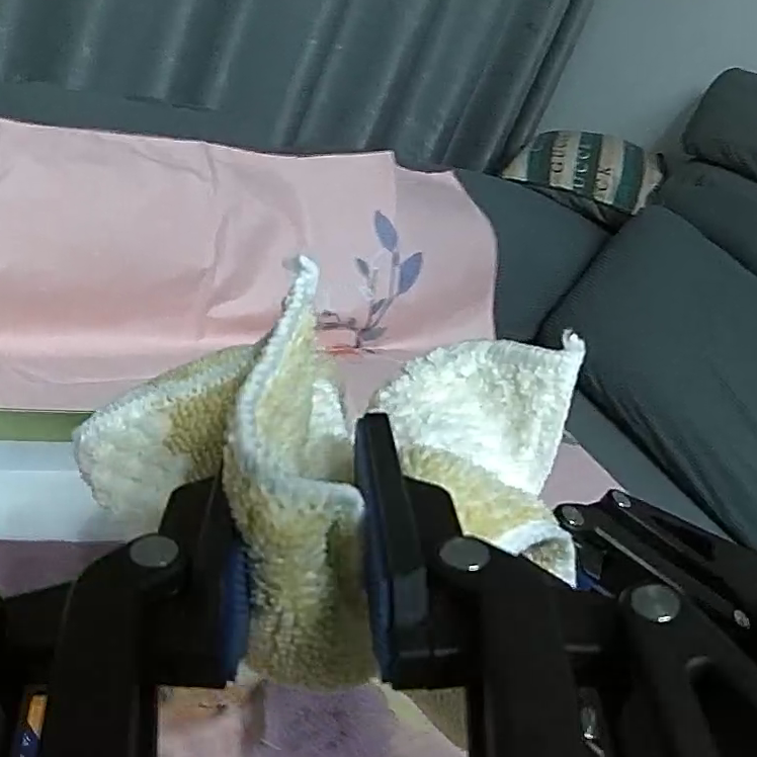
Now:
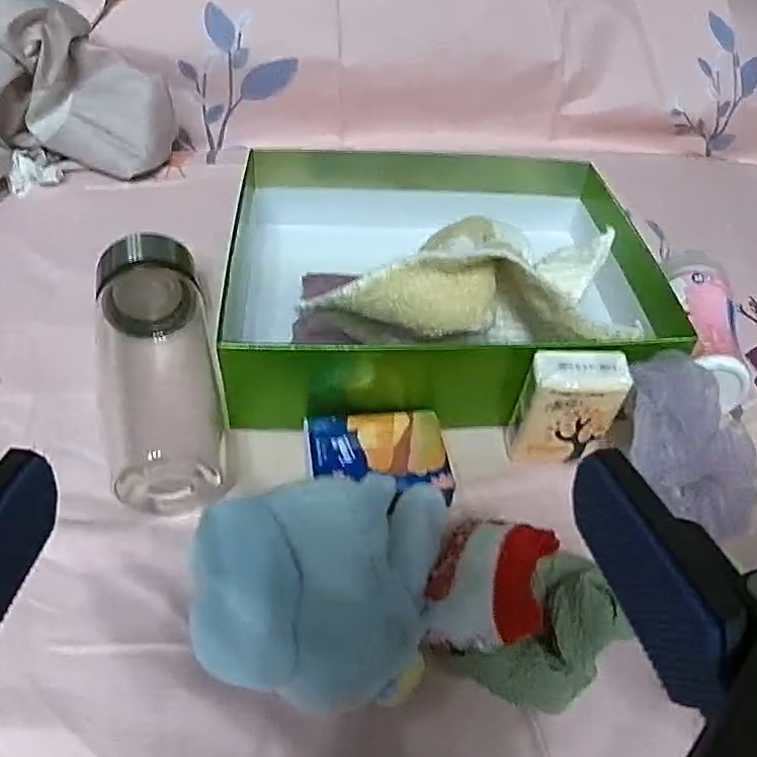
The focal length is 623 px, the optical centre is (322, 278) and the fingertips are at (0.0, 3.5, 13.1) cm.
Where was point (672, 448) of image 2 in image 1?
[304, 721]
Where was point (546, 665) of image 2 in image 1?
out of view
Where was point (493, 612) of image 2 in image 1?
out of view
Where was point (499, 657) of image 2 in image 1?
out of view
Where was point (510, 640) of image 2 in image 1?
out of view
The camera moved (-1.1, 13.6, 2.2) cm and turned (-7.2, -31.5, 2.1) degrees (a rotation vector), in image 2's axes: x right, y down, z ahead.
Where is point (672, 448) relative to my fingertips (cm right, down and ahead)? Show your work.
In image 1: (304, 721)
Lens distortion: too large to triangulate
Depth by eye ≈ 26.8 cm
Right of the camera ≈ 17.6 cm
Down from the camera ≈ 8.5 cm
Offset = (right, down, depth) - fingertips = (17.6, 8.5, 26.8) - (0.0, 3.5, 13.1) = (17.6, 5.0, 13.7) cm
Would closing now pinch that exact spot? no
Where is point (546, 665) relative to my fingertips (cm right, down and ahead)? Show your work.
In image 1: out of view, so can't triangulate
Depth by eye ≈ 20.5 cm
Right of the camera ≈ 9.1 cm
Down from the camera ≈ 15.7 cm
Offset = (right, down, depth) - fingertips = (9.1, 15.7, 20.5) - (0.0, 3.5, 13.1) = (9.1, 12.2, 7.4) cm
Would closing now pinch that exact spot? no
